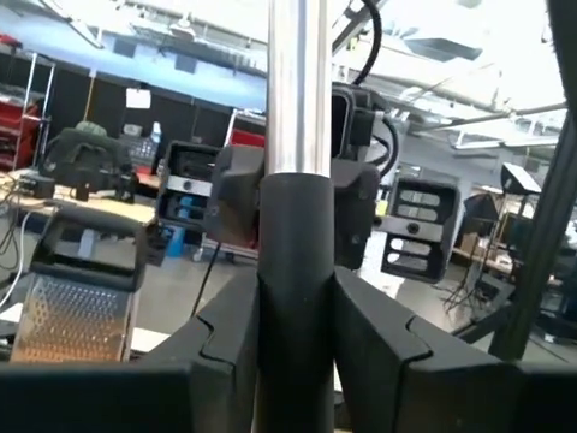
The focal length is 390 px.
Query: How much distance separates the camera from point [491, 212]? Give it in metres.
Result: about 4.93 meters
Query: Guess how far point [90, 101] is from the lens. Give it in metres.
Result: about 4.25 meters
Query: Not the pixel distance, the real one: how far is point [385, 79] from point [90, 101]? Give it in metres.
Result: about 3.51 meters
Query: Can you tell if point [35, 72] is more than 2.5 meters away from the camera?
Result: yep
Query: Depth reading at point [154, 40]? Give it in metres.
Result: about 4.54 meters
Query: Does the camera see point [114, 347] from a shorter distance than point [385, 79]?
Result: yep
